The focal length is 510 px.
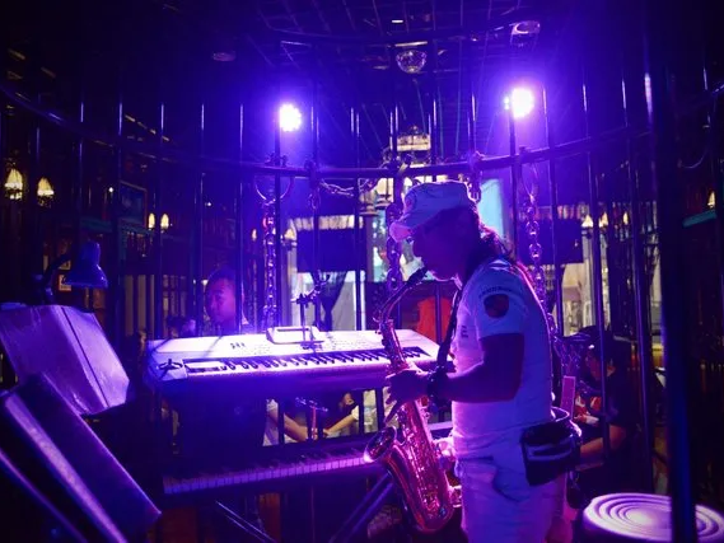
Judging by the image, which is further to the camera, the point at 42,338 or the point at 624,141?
the point at 624,141

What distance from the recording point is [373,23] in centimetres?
608

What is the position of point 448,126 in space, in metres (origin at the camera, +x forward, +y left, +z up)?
(14.07, -2.37, 3.98)

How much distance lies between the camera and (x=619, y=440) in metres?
4.69

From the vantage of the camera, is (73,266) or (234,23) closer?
(73,266)

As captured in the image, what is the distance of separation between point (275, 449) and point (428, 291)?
737 centimetres

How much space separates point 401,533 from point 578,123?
10.1m

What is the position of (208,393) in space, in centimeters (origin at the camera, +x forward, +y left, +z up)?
(318, 95, -75)

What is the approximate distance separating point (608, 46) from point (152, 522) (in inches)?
241

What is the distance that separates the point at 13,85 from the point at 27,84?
5551 millimetres

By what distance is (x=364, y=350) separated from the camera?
12.9 ft

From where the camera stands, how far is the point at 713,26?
3.78 metres

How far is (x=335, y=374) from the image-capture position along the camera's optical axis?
11.5ft

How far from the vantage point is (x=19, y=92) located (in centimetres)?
301

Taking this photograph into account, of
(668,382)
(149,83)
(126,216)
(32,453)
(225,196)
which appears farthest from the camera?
(225,196)

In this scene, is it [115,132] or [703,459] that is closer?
[115,132]

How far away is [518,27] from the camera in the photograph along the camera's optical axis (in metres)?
4.52

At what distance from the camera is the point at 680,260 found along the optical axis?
1.06 meters

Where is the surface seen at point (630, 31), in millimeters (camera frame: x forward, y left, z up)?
(5074, -2662, 2384)

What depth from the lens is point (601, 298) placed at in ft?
11.9

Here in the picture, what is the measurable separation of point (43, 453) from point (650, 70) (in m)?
2.35

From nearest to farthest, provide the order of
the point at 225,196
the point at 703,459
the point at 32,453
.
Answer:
the point at 32,453, the point at 703,459, the point at 225,196

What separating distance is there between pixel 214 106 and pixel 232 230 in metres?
7.72
